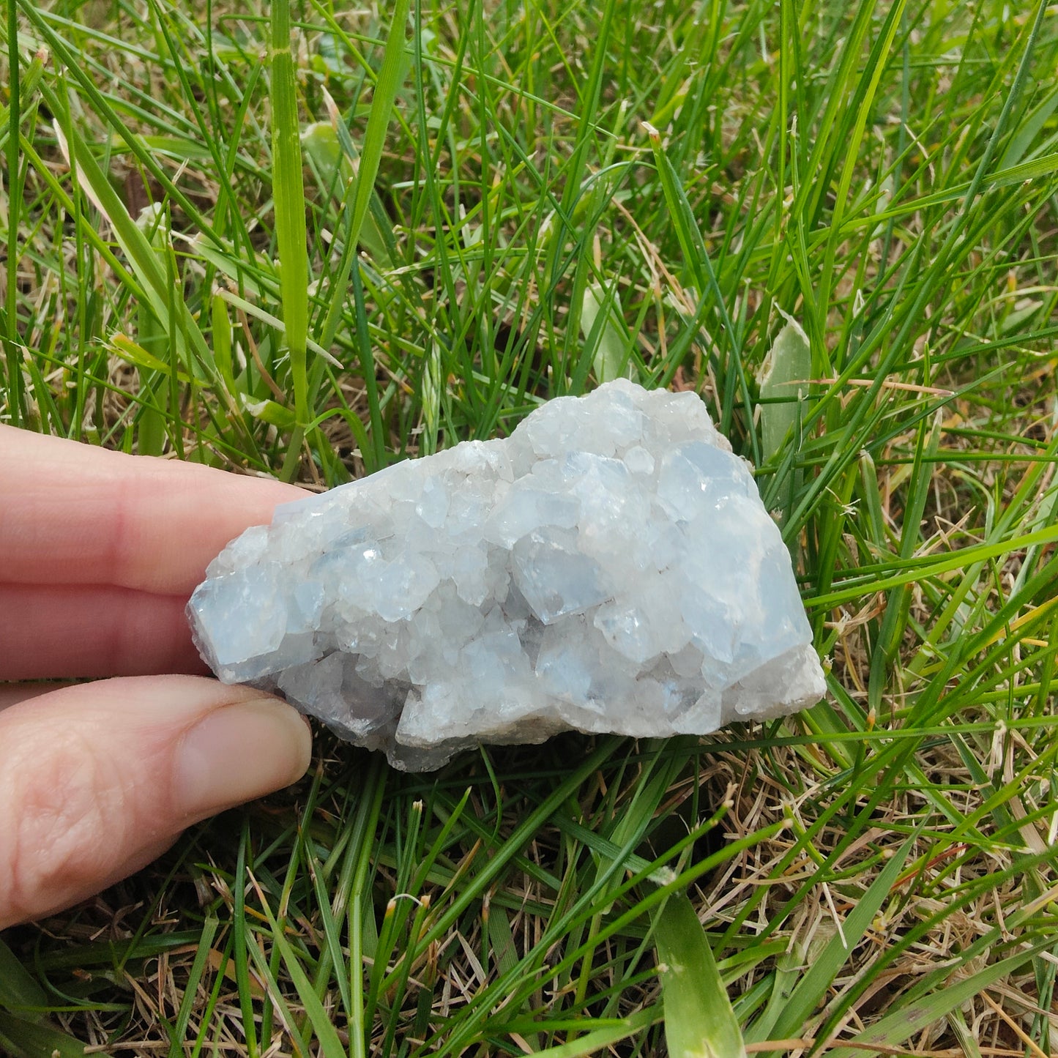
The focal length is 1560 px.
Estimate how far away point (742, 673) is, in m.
0.18
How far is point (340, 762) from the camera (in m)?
0.20
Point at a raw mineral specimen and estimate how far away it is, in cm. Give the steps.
Pixel: (522, 587)
Edge pixels: (194, 624), (786, 561)
Size in pixels = sqrt((786 - 194)^2 + (624 - 561)^2) = 595 px
Physical size ≈ 7.0 cm
Distance = focal length * physical size / size in pixels = 1560 * 7.0 / 595 = 18.4 cm
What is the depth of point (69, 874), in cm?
17.3
